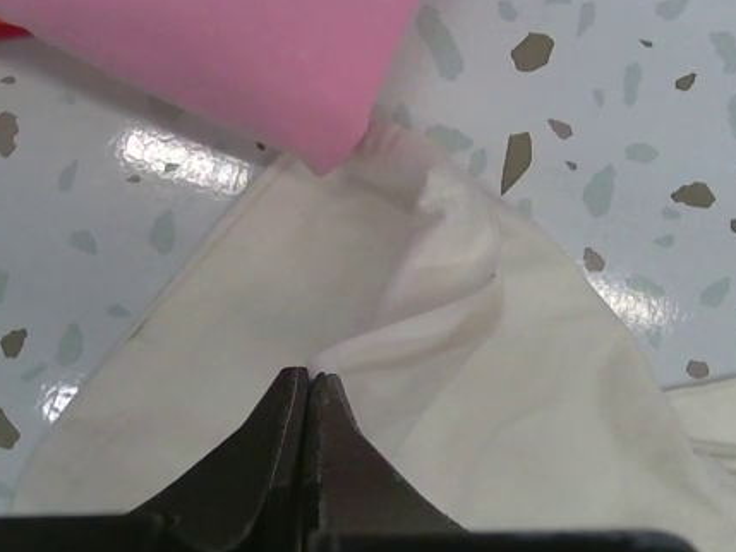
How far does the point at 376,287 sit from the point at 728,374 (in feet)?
0.511

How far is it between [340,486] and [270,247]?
0.187m

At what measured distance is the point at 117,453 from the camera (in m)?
0.259

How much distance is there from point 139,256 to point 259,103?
0.088 metres

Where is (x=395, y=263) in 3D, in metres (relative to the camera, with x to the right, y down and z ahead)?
(0.011, -0.005, 0.265)

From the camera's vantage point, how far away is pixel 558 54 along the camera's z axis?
27.5cm

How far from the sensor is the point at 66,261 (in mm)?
255

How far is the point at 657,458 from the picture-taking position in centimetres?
25.3

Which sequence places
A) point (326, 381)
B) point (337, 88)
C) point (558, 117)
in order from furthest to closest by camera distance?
point (558, 117)
point (337, 88)
point (326, 381)

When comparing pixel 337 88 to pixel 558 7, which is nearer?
pixel 337 88

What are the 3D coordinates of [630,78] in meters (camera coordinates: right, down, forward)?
(0.109, -0.082, 0.279)

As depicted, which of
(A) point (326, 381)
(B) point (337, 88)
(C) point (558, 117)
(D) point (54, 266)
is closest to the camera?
(A) point (326, 381)

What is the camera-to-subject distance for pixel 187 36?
19.6cm

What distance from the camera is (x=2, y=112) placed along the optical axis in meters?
0.251

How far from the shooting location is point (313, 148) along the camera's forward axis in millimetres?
220

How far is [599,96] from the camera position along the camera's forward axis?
0.278 m

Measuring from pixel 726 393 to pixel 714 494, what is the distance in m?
0.055

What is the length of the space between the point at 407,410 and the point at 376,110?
119 mm

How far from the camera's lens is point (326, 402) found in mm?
120

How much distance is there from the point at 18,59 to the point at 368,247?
0.154 m

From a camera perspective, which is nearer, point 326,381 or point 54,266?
point 326,381

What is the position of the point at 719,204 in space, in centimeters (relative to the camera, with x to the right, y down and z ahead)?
(14.8, -3.0, 28.5)

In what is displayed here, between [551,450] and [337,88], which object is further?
[551,450]
